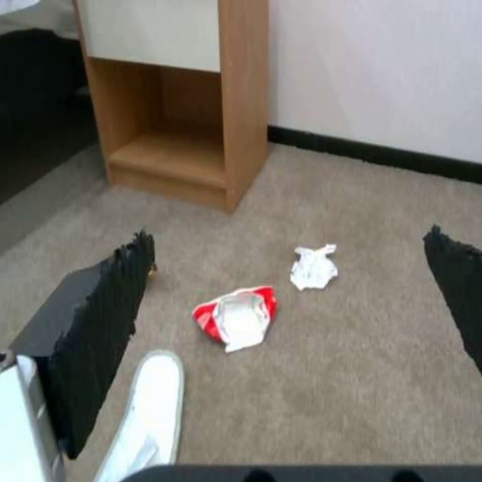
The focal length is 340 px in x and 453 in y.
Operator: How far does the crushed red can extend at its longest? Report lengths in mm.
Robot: 135 millimeters
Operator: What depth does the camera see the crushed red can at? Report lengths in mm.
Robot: 607 millimeters
